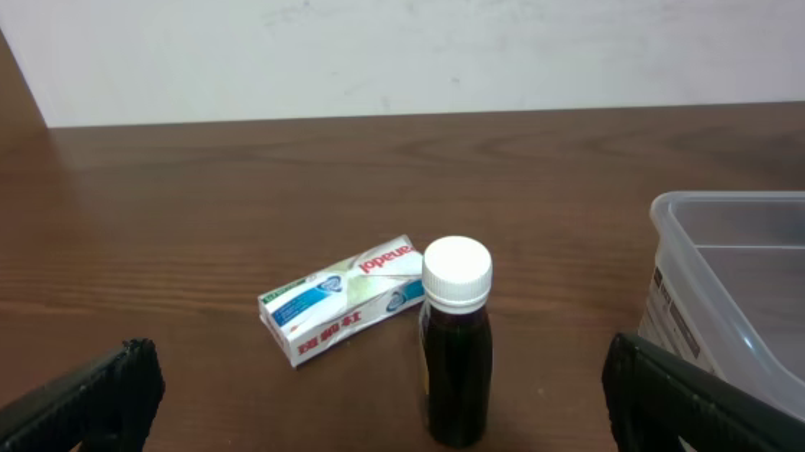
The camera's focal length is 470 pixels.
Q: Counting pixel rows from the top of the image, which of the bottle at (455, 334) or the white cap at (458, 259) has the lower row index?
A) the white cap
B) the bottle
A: A)
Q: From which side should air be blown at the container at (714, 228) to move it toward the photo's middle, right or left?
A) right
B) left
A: A)
